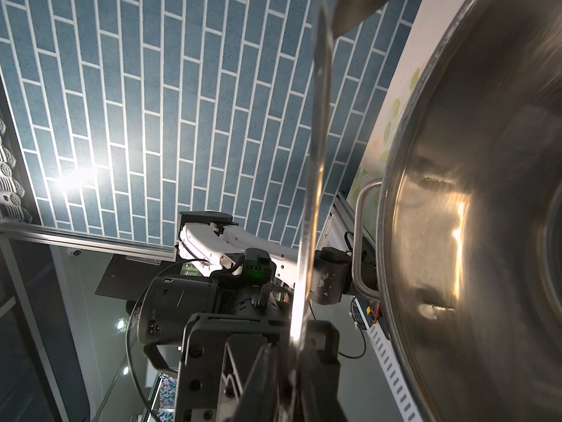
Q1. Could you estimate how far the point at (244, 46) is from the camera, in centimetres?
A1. 53.4 cm

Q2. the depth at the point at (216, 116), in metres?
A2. 0.593 m

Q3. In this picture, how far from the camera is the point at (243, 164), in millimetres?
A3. 652 mm

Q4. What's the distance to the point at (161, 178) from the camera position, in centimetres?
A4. 65.2 cm

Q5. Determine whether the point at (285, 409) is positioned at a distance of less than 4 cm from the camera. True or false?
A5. false

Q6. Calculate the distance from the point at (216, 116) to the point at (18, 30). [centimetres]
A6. 41.0 cm

